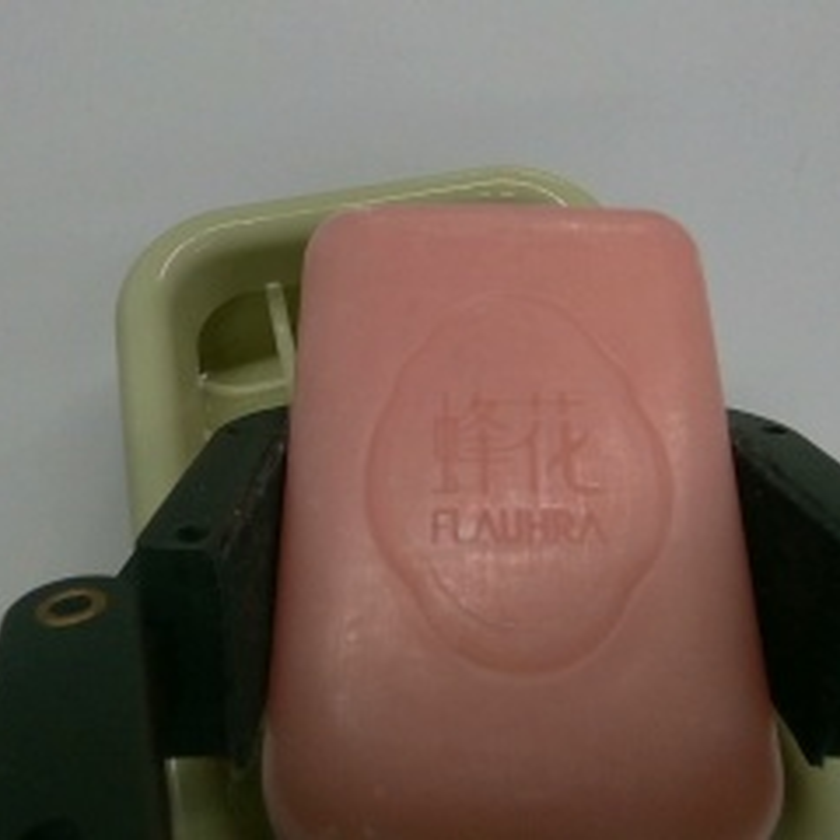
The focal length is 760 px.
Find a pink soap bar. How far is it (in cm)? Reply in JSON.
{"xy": [523, 684], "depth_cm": 7.2}
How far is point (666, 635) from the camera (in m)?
0.07
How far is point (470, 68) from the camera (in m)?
0.19
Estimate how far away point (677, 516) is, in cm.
7.9
